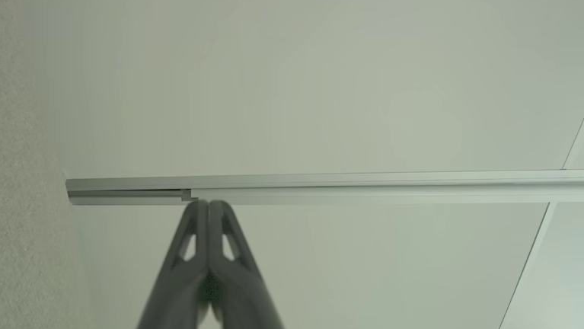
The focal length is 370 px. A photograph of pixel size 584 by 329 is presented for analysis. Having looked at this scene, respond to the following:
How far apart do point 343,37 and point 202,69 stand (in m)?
0.240

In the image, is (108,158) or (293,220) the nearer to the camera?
(108,158)

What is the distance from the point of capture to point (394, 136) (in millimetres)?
743

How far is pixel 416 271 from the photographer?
0.866 meters

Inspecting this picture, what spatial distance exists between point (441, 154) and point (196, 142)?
1.519ft

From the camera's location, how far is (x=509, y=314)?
911mm

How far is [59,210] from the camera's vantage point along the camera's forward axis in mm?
328

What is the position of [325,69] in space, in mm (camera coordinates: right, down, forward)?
(54, -160, 670)

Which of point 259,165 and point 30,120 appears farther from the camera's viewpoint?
point 259,165

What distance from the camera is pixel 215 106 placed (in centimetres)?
65.3

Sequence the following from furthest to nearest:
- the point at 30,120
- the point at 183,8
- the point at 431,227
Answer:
the point at 431,227
the point at 183,8
the point at 30,120

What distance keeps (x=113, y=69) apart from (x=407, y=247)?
2.240ft

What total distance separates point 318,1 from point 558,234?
66.8cm

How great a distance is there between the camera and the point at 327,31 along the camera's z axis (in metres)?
0.647

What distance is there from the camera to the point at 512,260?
86.8cm

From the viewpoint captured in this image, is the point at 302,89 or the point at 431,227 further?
the point at 431,227

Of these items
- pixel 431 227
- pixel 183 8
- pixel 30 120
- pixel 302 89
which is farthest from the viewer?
pixel 431 227

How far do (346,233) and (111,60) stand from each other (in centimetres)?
56.3

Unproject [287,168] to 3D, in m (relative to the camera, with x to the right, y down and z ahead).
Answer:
(-0.010, 0.009, 0.725)

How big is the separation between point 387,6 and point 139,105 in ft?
1.447

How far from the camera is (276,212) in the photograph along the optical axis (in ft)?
2.494

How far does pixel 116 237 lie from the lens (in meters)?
0.713

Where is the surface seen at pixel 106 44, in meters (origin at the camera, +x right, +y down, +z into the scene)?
(-0.301, -0.199, 0.580)
